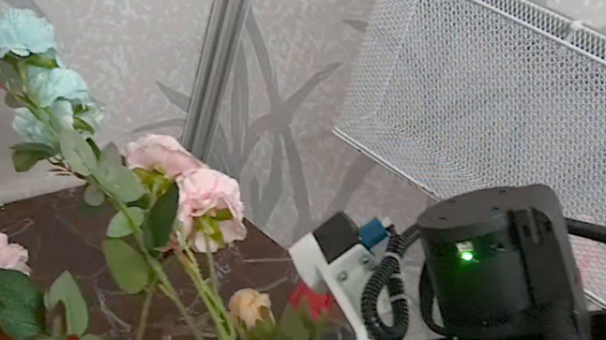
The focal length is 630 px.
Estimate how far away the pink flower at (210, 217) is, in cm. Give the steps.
Real size ≈ 6.4 cm
Endpoints: (204, 167), (215, 250)
Size in pixels = sqrt((215 - 204)^2 + (250 - 167)^2) = 84 px
Distance = focal length * real size / size in pixels = 630 * 6.4 / 84 = 48.0 cm
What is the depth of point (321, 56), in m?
0.815
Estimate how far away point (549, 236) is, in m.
0.303
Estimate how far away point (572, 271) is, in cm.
31.5
